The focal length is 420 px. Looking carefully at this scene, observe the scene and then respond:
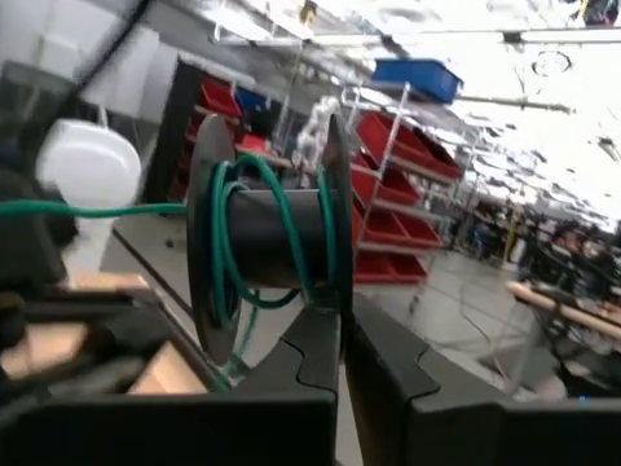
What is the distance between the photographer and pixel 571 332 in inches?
85.10

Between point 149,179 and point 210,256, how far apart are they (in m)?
4.916

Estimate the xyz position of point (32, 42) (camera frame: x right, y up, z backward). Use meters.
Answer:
(-2.341, 1.609, -3.448)

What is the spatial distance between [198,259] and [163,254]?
11.464ft

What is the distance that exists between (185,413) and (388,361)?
0.136 ft

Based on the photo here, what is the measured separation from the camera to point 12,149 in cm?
275.9

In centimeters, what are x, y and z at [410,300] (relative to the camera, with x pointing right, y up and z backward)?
(98.2, -66.7, -412.4)

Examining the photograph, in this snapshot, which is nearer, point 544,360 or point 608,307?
point 608,307

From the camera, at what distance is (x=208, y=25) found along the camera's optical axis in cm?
517.6

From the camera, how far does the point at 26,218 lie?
0.117m

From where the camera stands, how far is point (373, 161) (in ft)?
10.260

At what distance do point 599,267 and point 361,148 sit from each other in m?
1.753

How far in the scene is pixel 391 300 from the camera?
392.2 centimetres

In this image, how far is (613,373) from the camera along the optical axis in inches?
78.95

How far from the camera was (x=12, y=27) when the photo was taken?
131.64 inches

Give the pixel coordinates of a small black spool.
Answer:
[268,240]

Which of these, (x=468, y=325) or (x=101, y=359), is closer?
(x=101, y=359)
